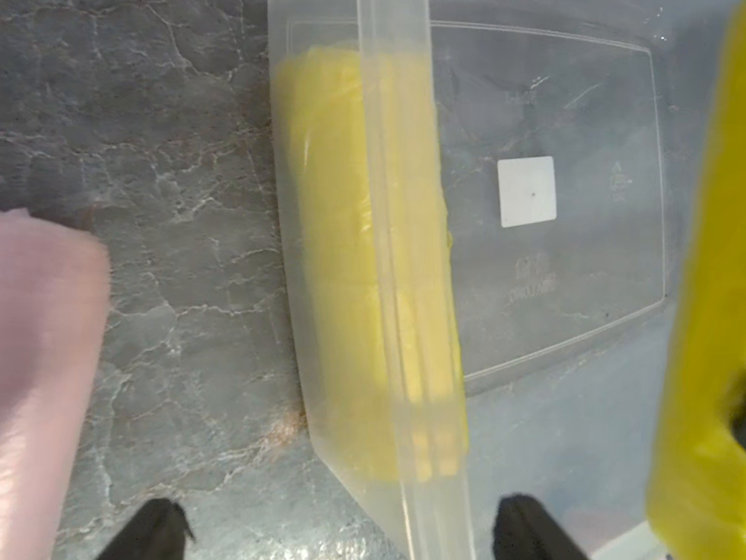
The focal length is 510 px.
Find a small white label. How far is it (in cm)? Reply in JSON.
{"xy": [525, 176], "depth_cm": 25.6}
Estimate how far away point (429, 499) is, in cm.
11.0
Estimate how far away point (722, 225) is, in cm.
10.6
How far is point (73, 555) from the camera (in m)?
0.159
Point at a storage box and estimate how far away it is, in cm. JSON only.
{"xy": [504, 30], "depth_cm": 25.0}
